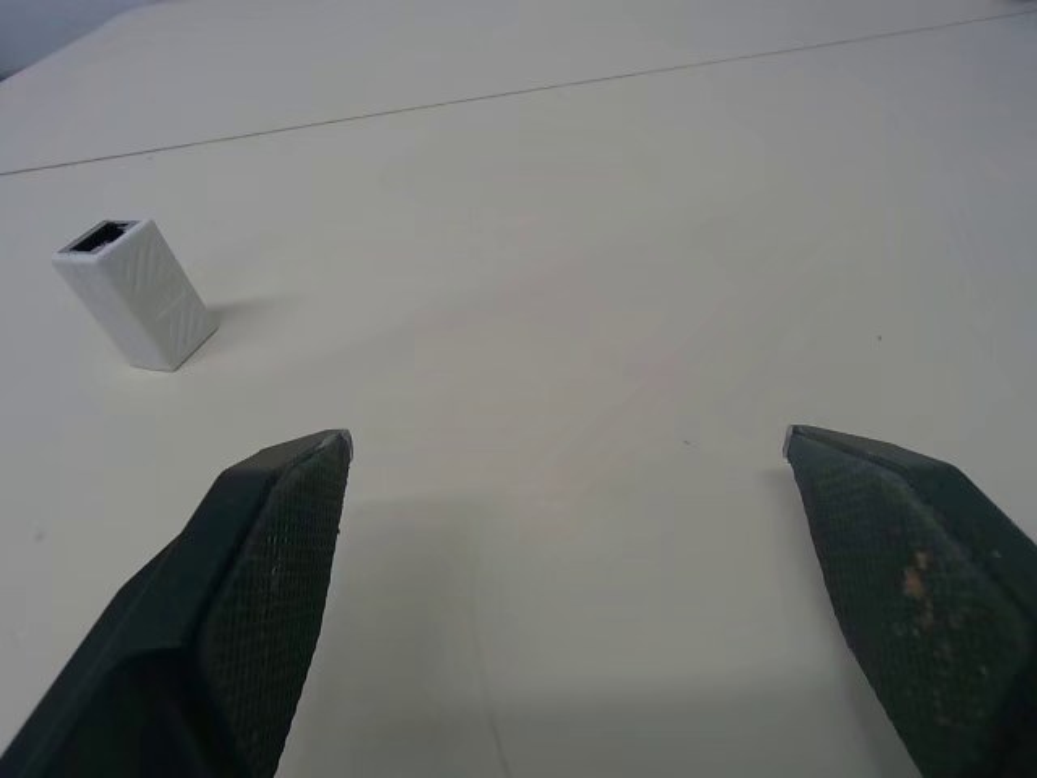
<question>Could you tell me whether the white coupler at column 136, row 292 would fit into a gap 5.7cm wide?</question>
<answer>Yes.</answer>
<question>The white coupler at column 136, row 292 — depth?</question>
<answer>I'd estimate 155mm.</answer>
